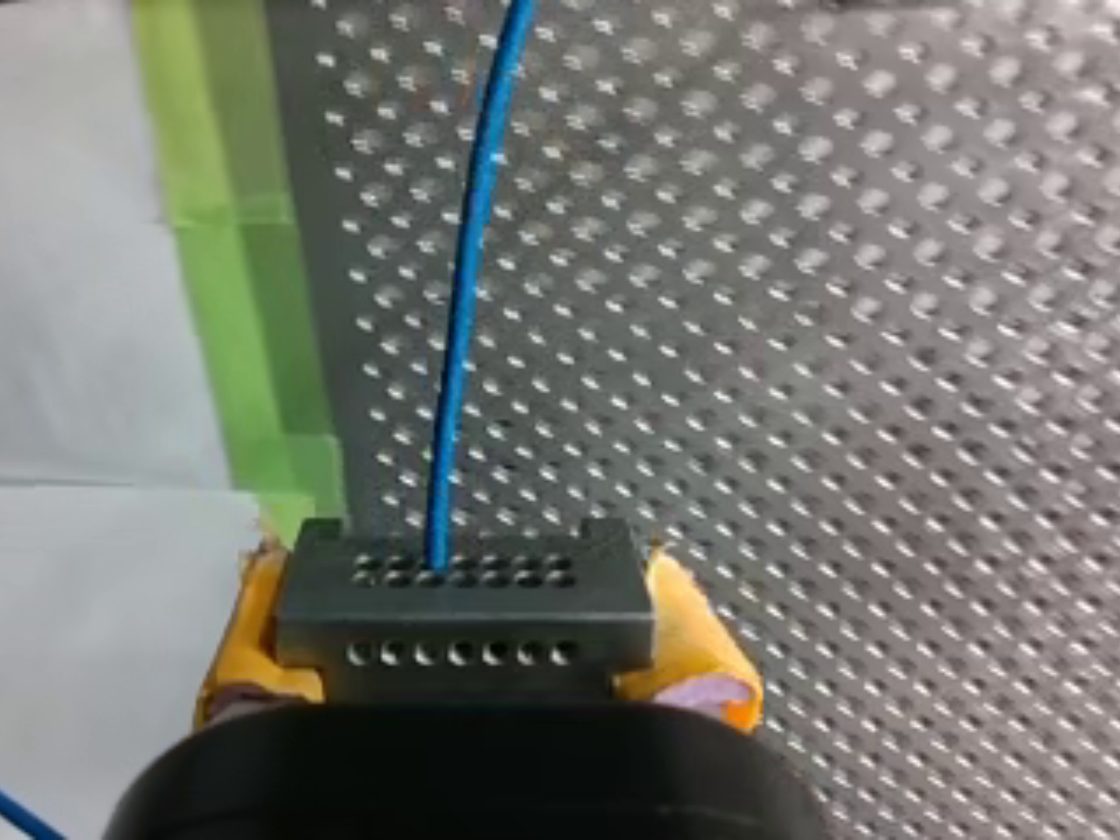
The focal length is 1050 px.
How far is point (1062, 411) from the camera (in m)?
0.395
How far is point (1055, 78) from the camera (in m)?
0.350
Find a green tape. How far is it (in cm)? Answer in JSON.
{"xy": [201, 36], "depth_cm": 39.0}
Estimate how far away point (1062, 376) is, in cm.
39.1
